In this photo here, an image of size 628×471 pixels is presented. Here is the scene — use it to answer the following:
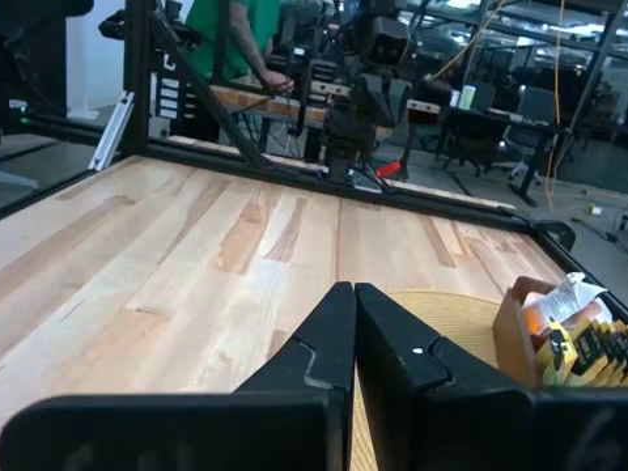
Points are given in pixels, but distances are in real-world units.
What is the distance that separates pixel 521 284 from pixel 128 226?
431mm

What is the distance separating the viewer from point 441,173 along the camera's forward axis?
3530 mm

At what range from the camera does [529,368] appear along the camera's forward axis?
32.2 centimetres

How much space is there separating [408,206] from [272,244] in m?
0.298

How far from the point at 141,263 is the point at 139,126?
347 millimetres

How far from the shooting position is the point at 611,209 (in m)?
3.657

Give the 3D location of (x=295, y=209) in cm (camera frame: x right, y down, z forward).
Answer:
(-2.8, -3.8, 63.2)

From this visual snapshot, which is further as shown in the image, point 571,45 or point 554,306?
point 571,45

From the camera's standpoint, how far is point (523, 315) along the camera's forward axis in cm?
37.4

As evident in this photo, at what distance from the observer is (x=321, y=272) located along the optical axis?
477 millimetres

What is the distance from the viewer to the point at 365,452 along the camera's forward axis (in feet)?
0.877

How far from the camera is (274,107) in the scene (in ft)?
5.331

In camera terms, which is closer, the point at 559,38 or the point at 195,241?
the point at 195,241

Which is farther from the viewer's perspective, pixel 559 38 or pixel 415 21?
pixel 559 38

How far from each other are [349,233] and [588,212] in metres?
3.736

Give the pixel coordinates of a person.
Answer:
[251,54]

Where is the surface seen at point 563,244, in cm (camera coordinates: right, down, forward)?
(40.8, 1.4, 68.4)

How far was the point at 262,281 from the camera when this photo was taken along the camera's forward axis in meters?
0.439
